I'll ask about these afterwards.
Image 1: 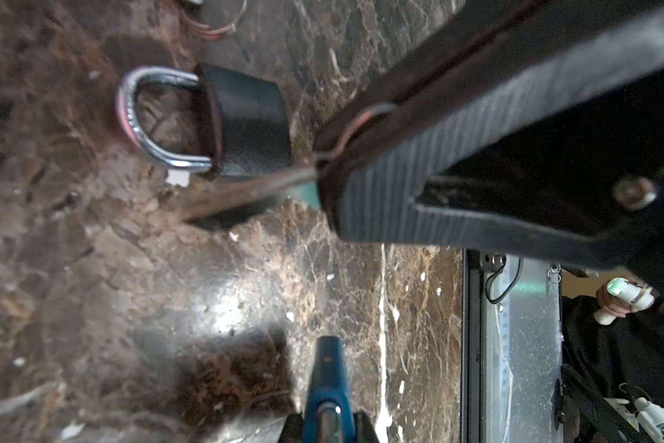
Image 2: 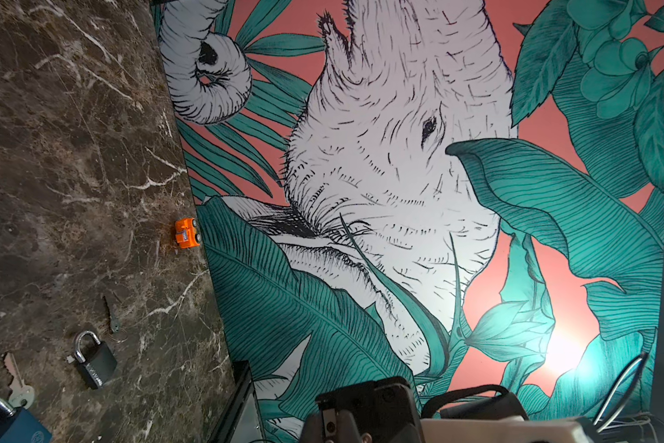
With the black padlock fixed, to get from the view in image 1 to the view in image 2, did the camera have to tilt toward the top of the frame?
Yes.
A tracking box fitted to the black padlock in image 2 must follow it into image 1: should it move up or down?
Up.
